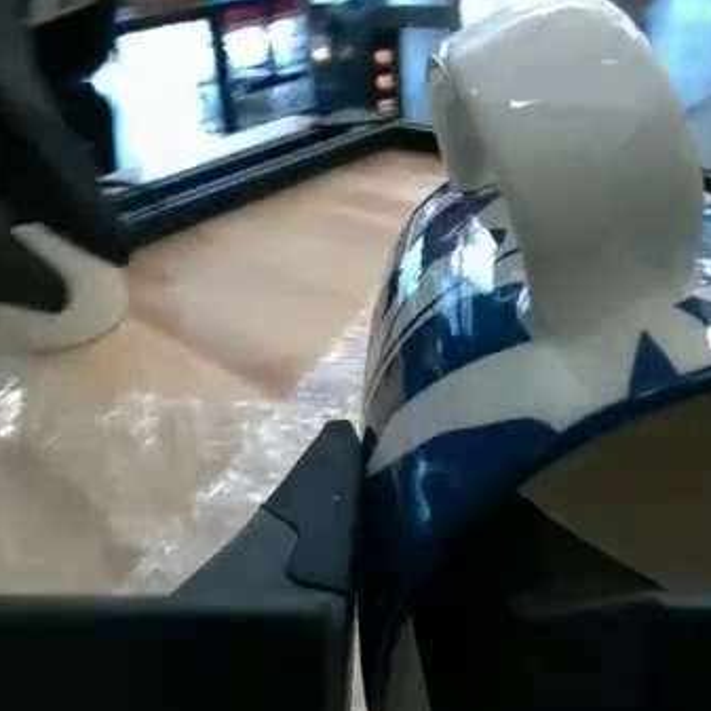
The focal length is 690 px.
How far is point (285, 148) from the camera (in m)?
0.617
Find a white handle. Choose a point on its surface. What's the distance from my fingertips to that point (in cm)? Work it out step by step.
Where the fingertips would meet: at (392, 462), depth ≈ 10.9 cm
White handle: at (558, 112), depth ≈ 8.3 cm
Ahead = object depth - fingertip depth = 8.3 - 10.9 = -2.6 cm
Right of the fingertips ≈ 1.8 cm
Down from the fingertips ≈ -4.7 cm
Total distance = √(ahead² + right² + down²) = √((-2.6)² + 1.8² + (-4.7)²) = 5.7 cm
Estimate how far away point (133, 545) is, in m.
0.250
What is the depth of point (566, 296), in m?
0.083
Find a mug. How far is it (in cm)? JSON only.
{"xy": [671, 397], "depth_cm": 6.7}
